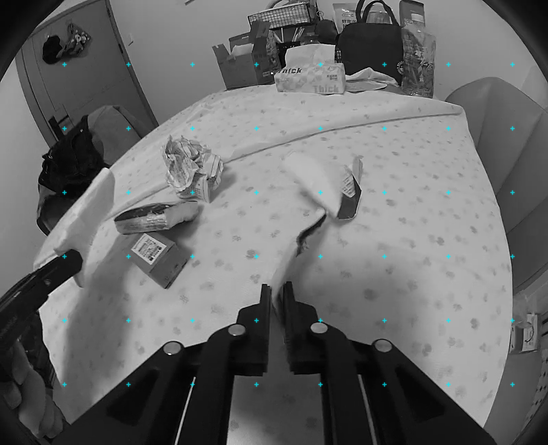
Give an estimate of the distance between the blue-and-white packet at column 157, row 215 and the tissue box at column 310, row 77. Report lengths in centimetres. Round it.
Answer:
37 centimeters
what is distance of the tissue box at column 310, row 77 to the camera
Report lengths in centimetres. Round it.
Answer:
31 centimeters
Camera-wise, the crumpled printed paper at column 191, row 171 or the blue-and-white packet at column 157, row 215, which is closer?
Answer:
The blue-and-white packet
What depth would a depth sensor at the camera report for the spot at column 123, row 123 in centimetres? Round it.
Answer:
45 centimeters
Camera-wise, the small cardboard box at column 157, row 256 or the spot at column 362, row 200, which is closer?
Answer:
The small cardboard box at column 157, row 256
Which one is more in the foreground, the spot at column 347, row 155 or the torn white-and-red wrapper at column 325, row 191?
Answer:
The torn white-and-red wrapper at column 325, row 191
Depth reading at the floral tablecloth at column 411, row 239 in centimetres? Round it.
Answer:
14 centimeters
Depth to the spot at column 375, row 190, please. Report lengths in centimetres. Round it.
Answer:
17 centimeters
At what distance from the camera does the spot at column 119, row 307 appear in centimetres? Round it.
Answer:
15 centimeters
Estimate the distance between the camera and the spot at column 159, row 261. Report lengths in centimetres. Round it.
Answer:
14 centimeters
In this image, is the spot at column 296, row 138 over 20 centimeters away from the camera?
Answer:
Yep
